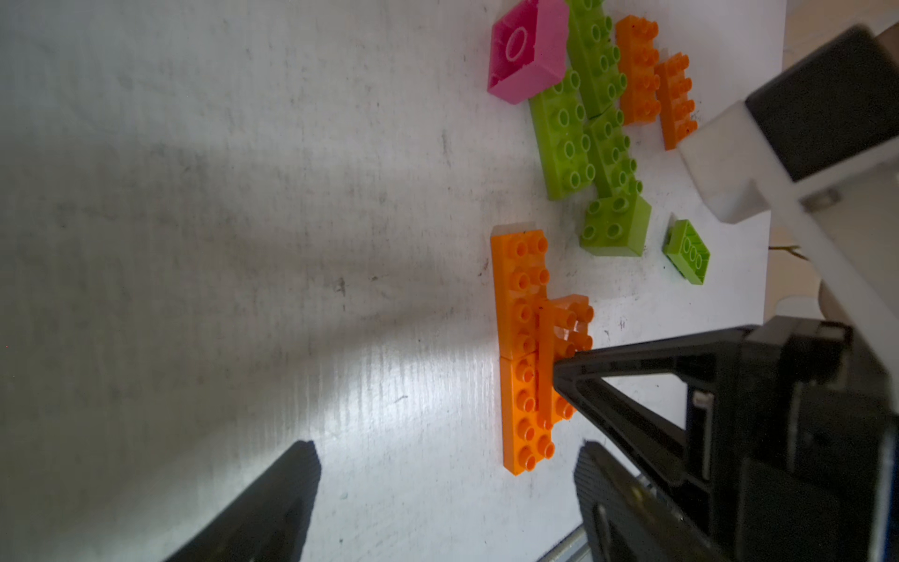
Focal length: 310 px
which is further from the gripper's fingertips, the orange lego assembly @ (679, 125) or the small pink plastic brick @ (529, 40)? give the object's name. Format: JSON
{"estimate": "orange lego assembly"}
Considering the location of the green cube @ (557, 110), what displacement along the camera's left/right, up/down and forward/back would the small pink plastic brick @ (529, 40) need to reach it? [millimetres] Use signs: + is right and up and forward. Format: JSON
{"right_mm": 23, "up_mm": -13, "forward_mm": 32}
